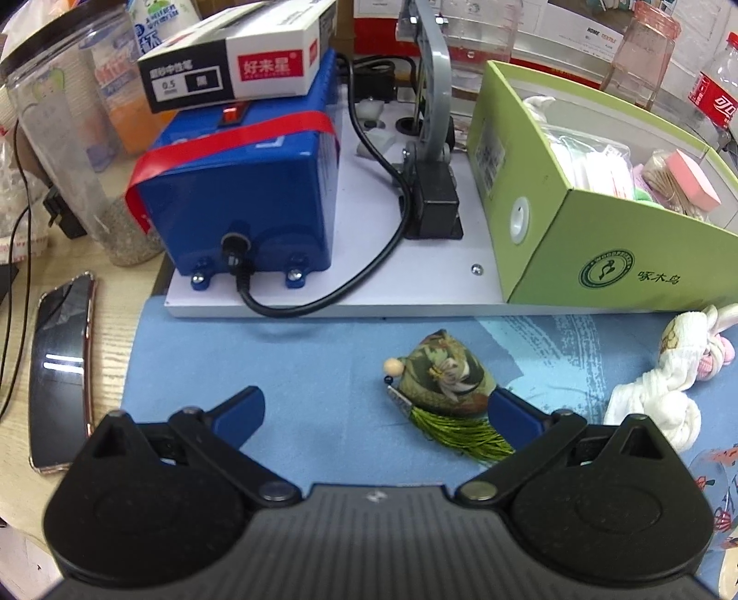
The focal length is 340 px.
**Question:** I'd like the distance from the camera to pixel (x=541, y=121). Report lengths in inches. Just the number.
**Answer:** 8.4

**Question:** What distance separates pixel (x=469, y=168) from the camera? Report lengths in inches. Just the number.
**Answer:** 10.2

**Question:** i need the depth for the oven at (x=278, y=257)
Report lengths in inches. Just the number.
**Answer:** can't see any oven

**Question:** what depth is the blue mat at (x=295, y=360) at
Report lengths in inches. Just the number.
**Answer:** 7.4

